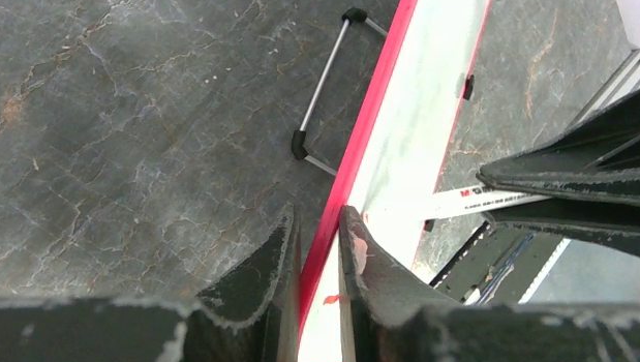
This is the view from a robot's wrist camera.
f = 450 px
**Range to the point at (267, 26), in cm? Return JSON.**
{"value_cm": 36.9}

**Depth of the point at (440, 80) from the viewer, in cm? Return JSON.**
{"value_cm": 27.4}

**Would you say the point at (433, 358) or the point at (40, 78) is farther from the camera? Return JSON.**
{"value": "point at (40, 78)"}

